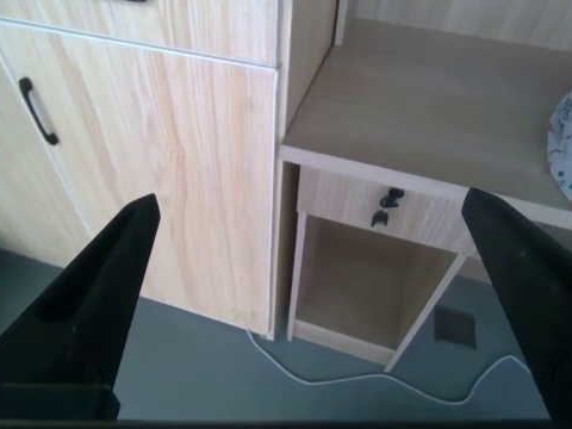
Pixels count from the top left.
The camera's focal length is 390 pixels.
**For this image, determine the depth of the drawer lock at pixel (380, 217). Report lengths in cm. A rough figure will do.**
about 59 cm

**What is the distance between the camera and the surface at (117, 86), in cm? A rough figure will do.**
about 56 cm

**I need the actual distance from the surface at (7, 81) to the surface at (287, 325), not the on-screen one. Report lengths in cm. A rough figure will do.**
about 87 cm

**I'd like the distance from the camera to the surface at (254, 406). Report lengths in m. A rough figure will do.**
about 0.99 m

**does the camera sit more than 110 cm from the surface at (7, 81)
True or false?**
false

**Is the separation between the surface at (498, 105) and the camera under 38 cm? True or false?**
false

